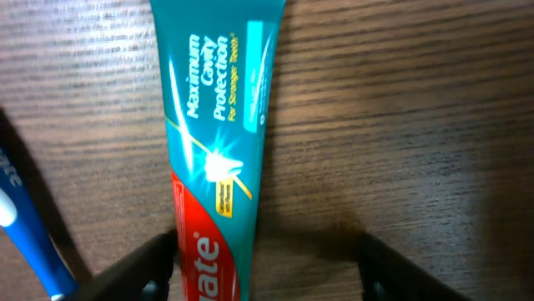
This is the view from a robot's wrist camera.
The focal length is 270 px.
If you had to nudge the blue handle near (x=21, y=222) into the gripper's reach, which direction, right or left, in the camera frame would you nudge it?
=> right
In the image, which direction should the toothpaste tube near (x=218, y=33) be nudged to increase its distance from the blue handle near (x=21, y=222), left or right?
=> right
If the photo is revealed on screen with an upward wipe, which of the toothpaste tube near (x=218, y=33) or the blue handle near (x=21, y=222) shows up first?
=> the blue handle
